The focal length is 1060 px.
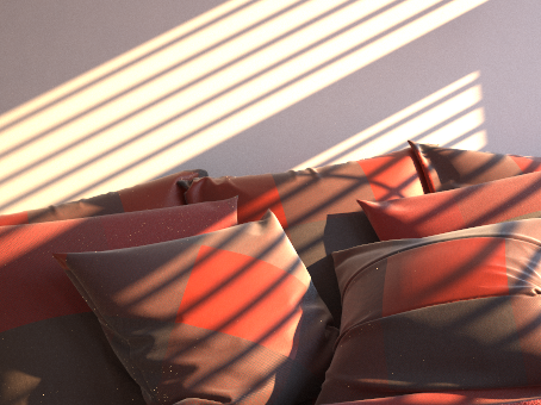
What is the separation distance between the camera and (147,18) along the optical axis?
10.2 feet

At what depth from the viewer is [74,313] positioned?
2.45 m

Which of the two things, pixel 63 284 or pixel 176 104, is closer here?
pixel 63 284

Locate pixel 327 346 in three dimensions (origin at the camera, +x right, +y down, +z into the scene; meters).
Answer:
(0.13, 0.33, 2.42)

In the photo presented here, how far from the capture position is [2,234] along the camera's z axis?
257 cm

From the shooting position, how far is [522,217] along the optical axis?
2619 millimetres

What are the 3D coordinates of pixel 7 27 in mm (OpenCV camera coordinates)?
(-748, -500, 3078)

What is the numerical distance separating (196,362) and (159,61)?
1166mm

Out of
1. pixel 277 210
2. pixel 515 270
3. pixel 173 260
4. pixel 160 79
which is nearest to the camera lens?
pixel 515 270

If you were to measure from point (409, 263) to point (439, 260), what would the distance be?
7 centimetres

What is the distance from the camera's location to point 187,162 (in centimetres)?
315

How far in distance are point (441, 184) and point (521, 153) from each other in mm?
443

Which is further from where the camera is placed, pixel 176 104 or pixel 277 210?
pixel 176 104

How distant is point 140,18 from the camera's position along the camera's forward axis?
10.2 feet

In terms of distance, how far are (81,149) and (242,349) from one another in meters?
1.08

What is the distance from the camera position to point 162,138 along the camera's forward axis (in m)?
3.14

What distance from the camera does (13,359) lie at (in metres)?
2.40

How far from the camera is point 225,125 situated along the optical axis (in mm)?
3157

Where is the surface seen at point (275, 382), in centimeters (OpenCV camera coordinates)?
(1, 39, 227)

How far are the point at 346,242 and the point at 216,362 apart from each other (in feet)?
2.11

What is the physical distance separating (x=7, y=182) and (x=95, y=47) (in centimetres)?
47

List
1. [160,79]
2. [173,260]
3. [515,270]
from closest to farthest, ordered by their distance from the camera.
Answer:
[515,270] < [173,260] < [160,79]
